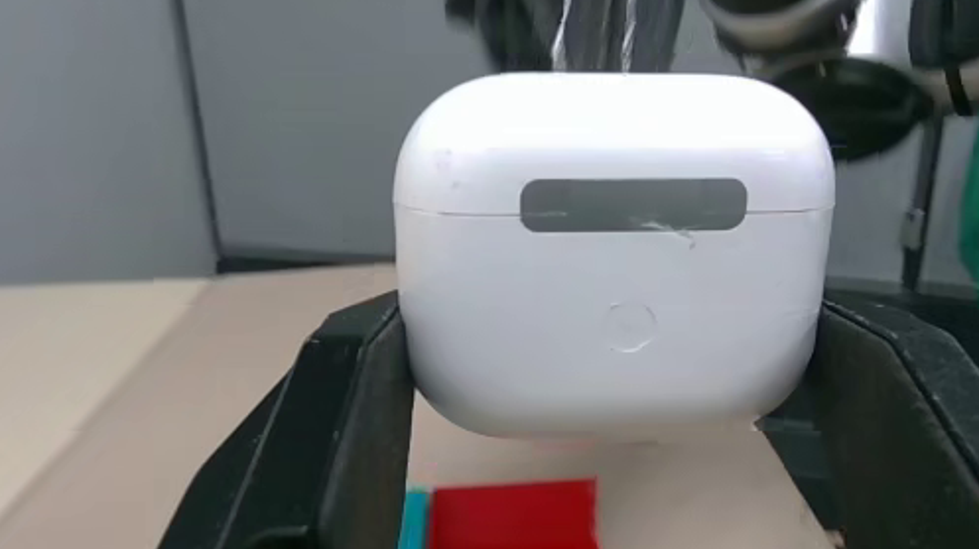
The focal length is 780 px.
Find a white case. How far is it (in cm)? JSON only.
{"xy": [595, 292], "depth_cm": 8.5}
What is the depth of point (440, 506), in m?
0.352
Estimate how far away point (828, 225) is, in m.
0.087
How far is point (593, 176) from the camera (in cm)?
8.2
